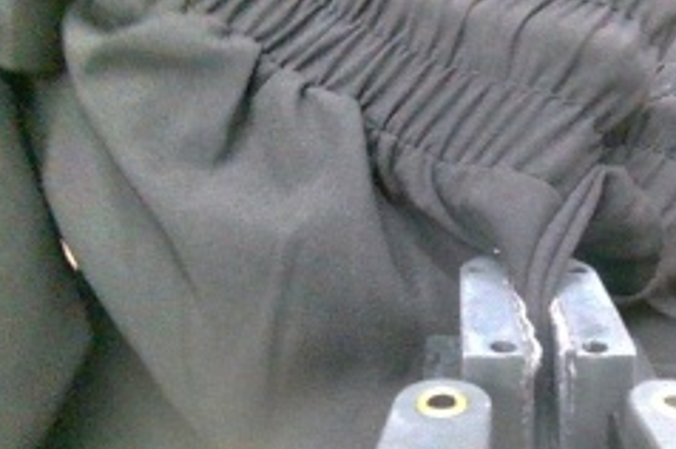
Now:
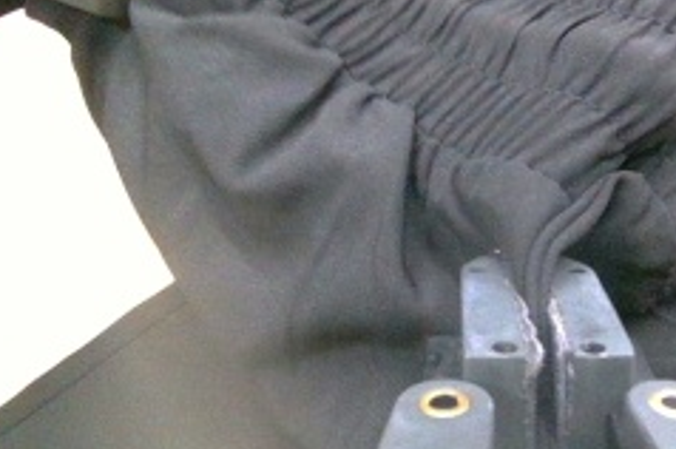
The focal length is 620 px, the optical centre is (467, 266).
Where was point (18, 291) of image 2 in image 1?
out of view
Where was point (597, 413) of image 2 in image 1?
moved
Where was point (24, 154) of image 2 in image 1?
out of view
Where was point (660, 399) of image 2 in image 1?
on the gripper
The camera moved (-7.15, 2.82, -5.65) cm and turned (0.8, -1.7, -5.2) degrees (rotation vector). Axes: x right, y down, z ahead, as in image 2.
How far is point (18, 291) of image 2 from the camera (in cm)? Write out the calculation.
Same point in image 1: out of view, so can't triangulate
Estimated depth ~ 27.2 cm
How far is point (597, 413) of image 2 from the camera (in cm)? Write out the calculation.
Same point in image 1: it moved, so can't triangulate
Estimated depth ~ 8.1 cm
